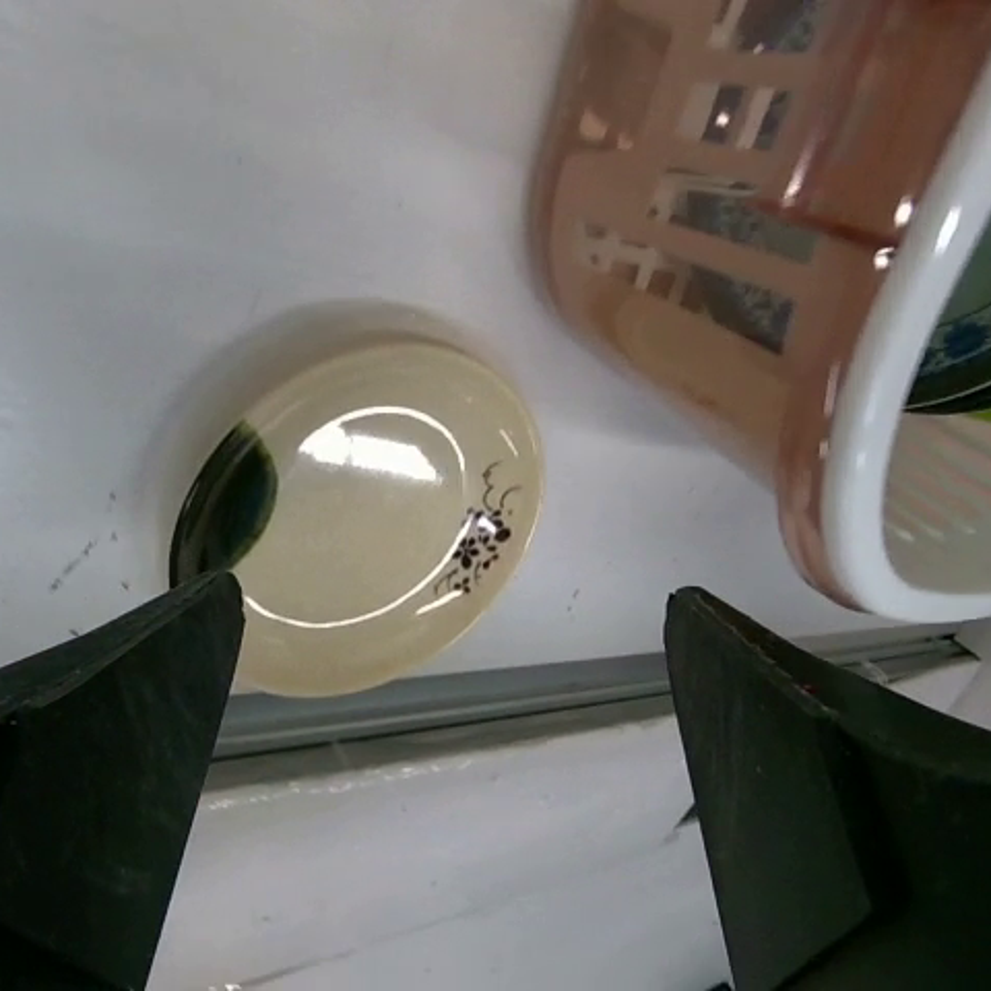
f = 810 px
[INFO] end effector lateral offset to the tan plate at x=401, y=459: 26 mm left
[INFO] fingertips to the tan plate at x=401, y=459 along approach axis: 129 mm
